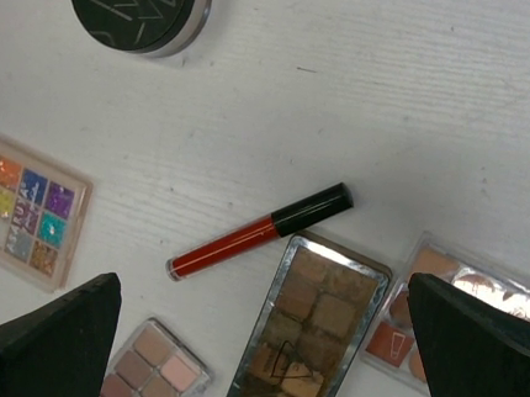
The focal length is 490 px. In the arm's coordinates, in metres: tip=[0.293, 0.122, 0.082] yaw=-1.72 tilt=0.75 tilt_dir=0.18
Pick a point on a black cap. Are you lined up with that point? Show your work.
Black cap: pixel (298, 216)
Going straight down, the gripper lands at: (318, 234)
Offset right in the picture ≈ -0.008 m
Offset up in the picture ≈ 0.010 m
Picture right, in the arm's axes = (cos(yaw), sin(yaw)) = (cos(-1.72), sin(-1.72)) = (-0.149, -0.989)
Picture up, in the arm's axes = (-sin(yaw), cos(yaw)) = (0.989, -0.149)
Move = offset right × picture right + offset up × picture up = -0.008 × (-0.149, -0.989) + 0.010 × (0.989, -0.149) = (0.011, 0.006) m
Target = tip + move = (0.293, 0.122) + (0.011, 0.006) = (0.304, 0.128) m
Distance to move = √(0.011² + 0.006²) = 0.013 m
Lined up (within 0.02 m)? 0.013 < 0.02, so yes
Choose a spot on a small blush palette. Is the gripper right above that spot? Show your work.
Small blush palette: pixel (27, 200)
Going straight down, the gripper lands at: (318, 234)
Offset right in the picture ≈ -0.171 m
Offset up in the picture ≈ 0.014 m
Picture right, in the arm's axes = (cos(yaw), sin(yaw)) = (cos(-1.72), sin(-1.72)) = (-0.149, -0.989)
Picture up, in the arm's axes = (-sin(yaw), cos(yaw)) = (0.989, -0.149)
Move = offset right × picture right + offset up × picture up = -0.171 × (-0.149, -0.989) + 0.014 × (0.989, -0.149) = (0.039, 0.167) m
Target = tip + move = (0.293, 0.122) + (0.039, 0.167) = (0.332, 0.289) m
Distance to move = √(0.039² + 0.167²) = 0.171 m
Lined up (within 0.02 m)? 0.171 ≥ 0.02, so no
